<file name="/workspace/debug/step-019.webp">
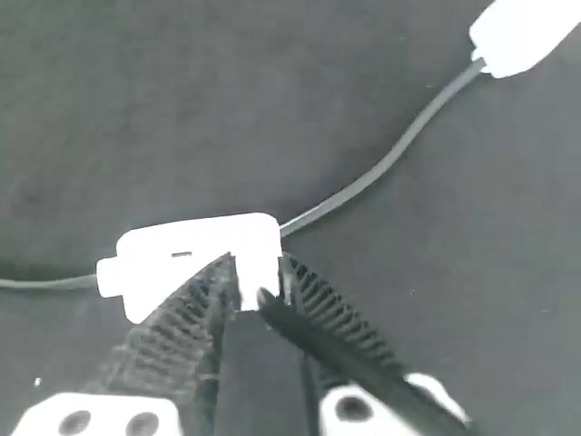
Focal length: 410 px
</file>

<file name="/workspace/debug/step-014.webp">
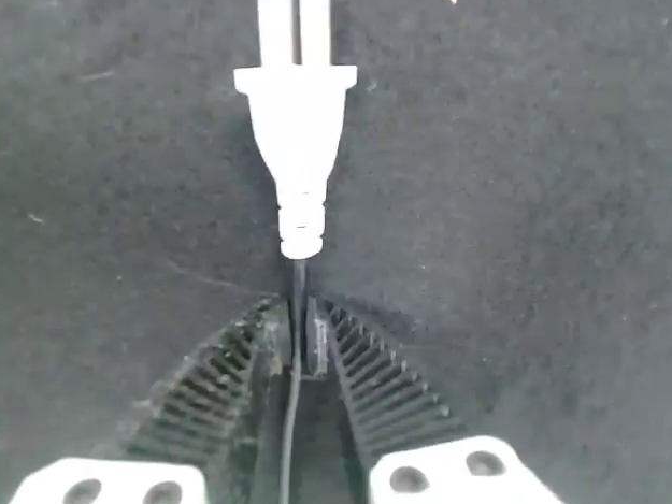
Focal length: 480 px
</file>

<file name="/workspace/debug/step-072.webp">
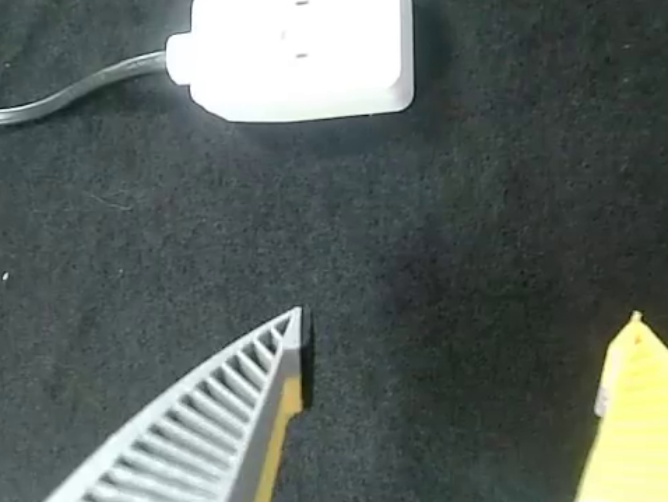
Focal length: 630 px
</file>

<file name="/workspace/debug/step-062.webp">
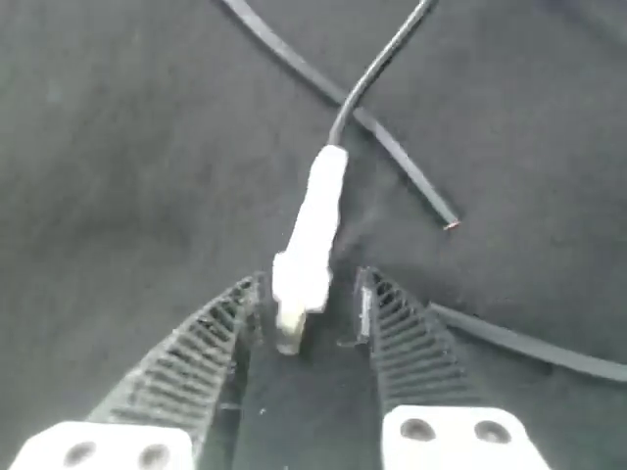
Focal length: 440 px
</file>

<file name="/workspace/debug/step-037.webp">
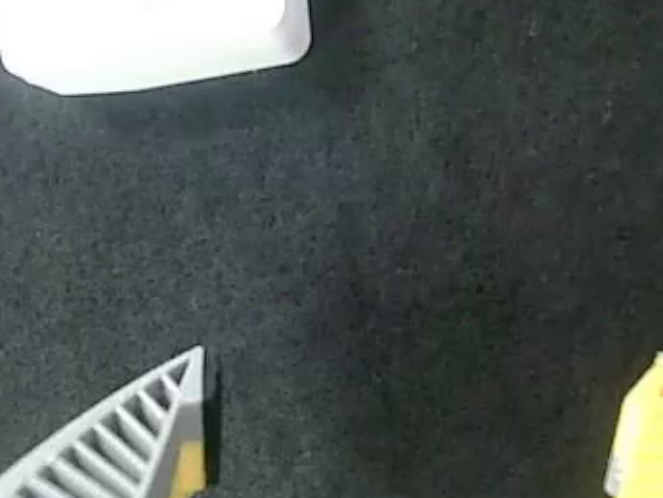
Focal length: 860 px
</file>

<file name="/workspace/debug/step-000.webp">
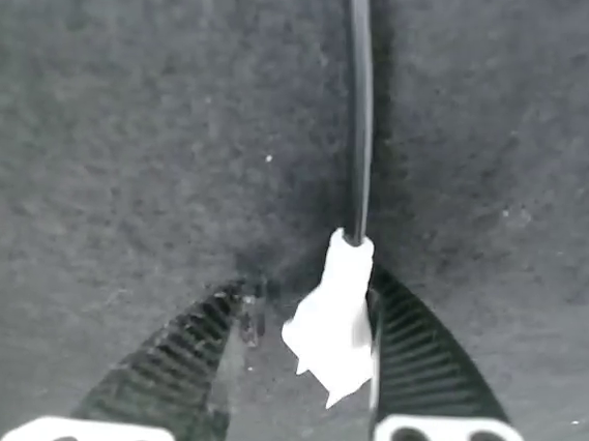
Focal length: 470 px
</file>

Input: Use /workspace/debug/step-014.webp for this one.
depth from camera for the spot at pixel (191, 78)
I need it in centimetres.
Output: 11
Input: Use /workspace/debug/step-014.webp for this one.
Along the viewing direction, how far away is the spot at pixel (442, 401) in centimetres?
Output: 9
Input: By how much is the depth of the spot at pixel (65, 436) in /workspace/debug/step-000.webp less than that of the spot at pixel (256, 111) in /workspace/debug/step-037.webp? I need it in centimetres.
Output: 5
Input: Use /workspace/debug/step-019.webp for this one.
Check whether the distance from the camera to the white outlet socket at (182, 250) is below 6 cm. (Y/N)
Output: N
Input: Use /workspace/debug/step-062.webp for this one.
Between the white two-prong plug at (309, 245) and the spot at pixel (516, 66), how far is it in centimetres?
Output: 8
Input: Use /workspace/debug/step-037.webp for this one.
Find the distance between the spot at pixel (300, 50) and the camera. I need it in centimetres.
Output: 12
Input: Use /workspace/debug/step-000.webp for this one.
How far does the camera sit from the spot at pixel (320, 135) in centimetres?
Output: 9
